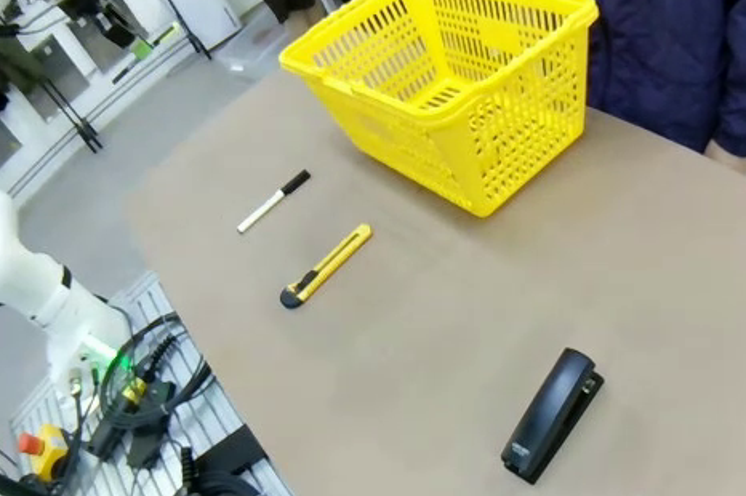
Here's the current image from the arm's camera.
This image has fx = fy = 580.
Query: How far does the yellow basket at [449, 72] sit from the black stapler at [573, 381]?
A. 327 millimetres B. 579 millimetres C. 104 millimetres D. 185 millimetres
Result: B.
Query: Actual length of the black stapler at [573, 381], please.
A. 115 millimetres B. 191 millimetres C. 70 millimetres
Result: A.
Query: I'm trying to tell which is farther from the camera, the yellow basket at [449, 72] or the black stapler at [573, 381].
A. the black stapler B. the yellow basket
Result: B.
